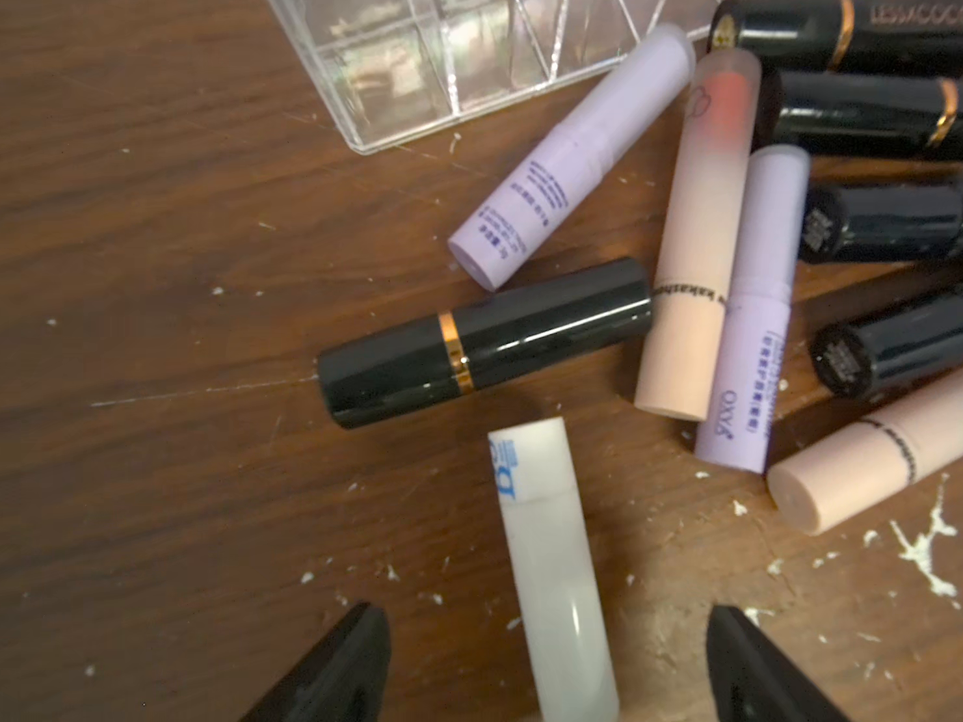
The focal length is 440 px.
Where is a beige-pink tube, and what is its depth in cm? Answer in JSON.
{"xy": [712, 164], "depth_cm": 11.8}
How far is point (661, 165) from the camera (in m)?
0.133
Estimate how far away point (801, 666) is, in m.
0.123
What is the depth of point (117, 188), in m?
0.117
